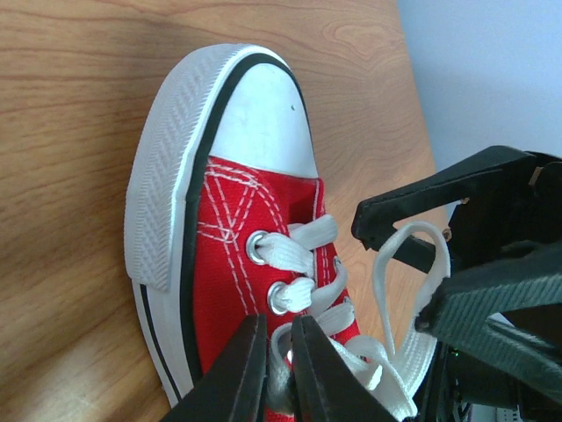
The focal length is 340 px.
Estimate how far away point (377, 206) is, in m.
0.126
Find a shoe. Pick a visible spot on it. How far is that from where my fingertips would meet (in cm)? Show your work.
Where the fingertips would meet: pixel (280, 336), depth: about 9.5 cm
Shoe: pixel (231, 233), depth: about 9.4 cm
Ahead = object depth - fingertip depth = 9.4 - 9.5 = -0.1 cm
Right of the fingertips: about -1.3 cm
Down from the fingertips: about -2.9 cm
Straight-line distance = sqrt(ahead^2 + right^2 + down^2) = sqrt((-0.1)^2 + (-1.3)^2 + (-2.9)^2) = 3.2 cm
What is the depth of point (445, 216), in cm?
57.3
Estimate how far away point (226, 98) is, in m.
0.100
